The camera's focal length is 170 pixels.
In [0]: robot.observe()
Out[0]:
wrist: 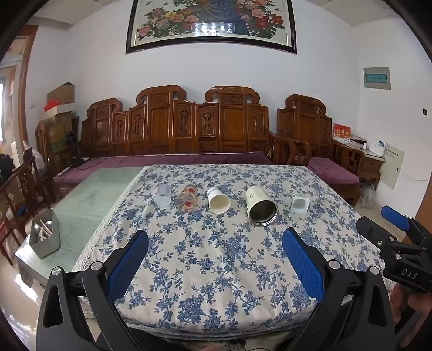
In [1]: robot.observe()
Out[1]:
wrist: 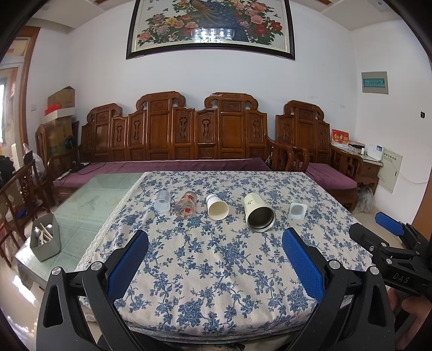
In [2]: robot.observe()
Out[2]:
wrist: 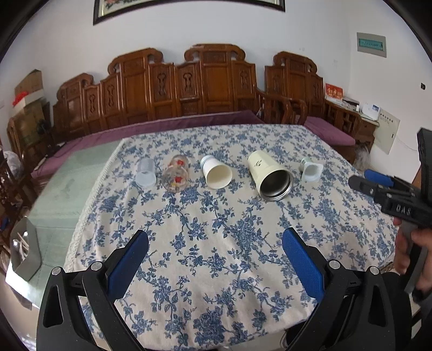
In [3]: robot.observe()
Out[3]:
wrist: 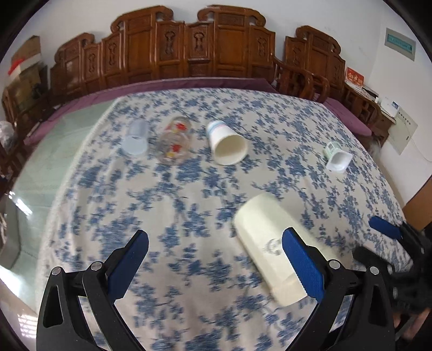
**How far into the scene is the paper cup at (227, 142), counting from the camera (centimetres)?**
The paper cup at (227, 142) sits about 30.2 cm away.

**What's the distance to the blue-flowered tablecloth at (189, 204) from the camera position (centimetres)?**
27.2 cm or so.

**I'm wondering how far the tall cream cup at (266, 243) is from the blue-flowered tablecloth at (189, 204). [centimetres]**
Around 14.4 cm, point to point.

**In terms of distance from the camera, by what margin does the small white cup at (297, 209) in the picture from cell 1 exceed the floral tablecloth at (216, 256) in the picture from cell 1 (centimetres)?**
My estimate is 13.4 cm.

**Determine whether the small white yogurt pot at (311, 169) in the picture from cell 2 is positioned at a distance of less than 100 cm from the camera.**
yes

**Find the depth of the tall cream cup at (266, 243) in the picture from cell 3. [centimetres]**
It's 17.7 cm away.

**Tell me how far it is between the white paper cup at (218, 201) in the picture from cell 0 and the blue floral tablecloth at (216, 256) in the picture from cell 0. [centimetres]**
Roughly 19.4 cm.

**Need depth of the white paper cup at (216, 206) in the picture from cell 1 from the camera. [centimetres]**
Somewhere near 53.9 cm.

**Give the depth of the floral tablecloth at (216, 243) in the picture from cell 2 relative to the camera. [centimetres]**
Maybe 31.5 cm.

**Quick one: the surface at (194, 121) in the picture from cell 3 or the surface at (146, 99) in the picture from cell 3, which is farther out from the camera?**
The surface at (146, 99) in the picture from cell 3 lies farther out.

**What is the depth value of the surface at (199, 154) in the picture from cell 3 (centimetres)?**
35.0 cm or so.

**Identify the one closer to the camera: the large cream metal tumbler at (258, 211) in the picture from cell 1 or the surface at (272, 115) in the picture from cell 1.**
The large cream metal tumbler at (258, 211) in the picture from cell 1, it seems.

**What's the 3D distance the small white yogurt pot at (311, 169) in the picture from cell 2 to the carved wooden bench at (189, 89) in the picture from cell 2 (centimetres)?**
Approximately 121.0 cm.

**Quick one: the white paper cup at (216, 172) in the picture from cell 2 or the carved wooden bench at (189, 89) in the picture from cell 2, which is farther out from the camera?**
The carved wooden bench is more distant.

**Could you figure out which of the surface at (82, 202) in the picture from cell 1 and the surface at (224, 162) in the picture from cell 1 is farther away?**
That's the surface at (224, 162) in the picture from cell 1.

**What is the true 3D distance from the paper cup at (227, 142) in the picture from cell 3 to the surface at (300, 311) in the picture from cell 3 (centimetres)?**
Just about 31.2 cm.

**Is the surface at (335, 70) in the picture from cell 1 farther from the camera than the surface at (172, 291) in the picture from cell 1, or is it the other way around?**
That would be the surface at (335, 70) in the picture from cell 1.

